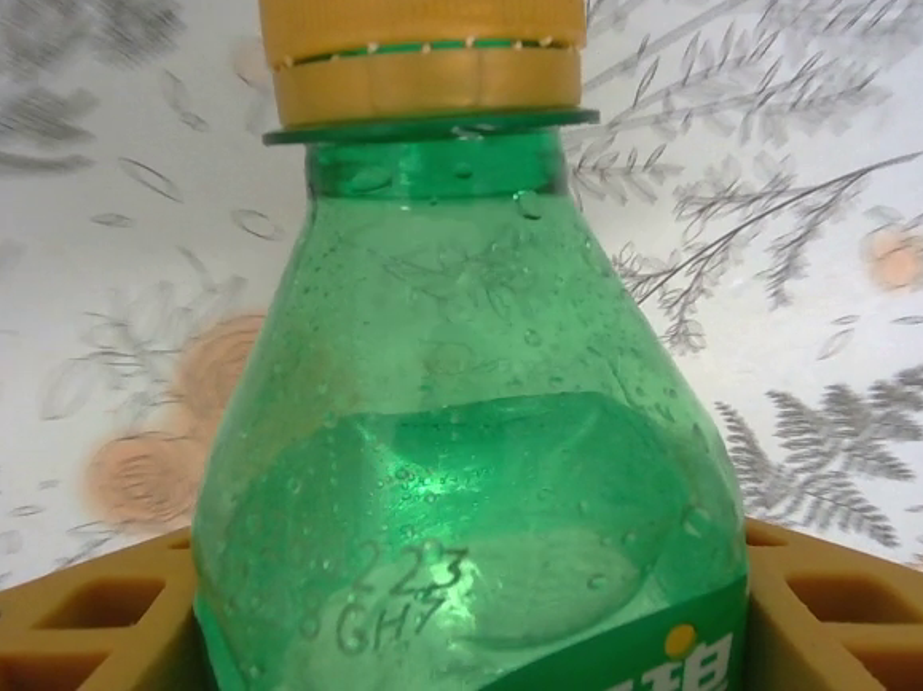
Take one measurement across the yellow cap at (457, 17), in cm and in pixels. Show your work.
Physical size ≈ 3.7 cm
Edge pixels: (262, 30), (583, 9)
Size in the image = √((583 - 262)² + (30 - 9)²) = 322 px
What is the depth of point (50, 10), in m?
0.127
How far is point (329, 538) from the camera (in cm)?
5.4
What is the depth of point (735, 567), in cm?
6.4
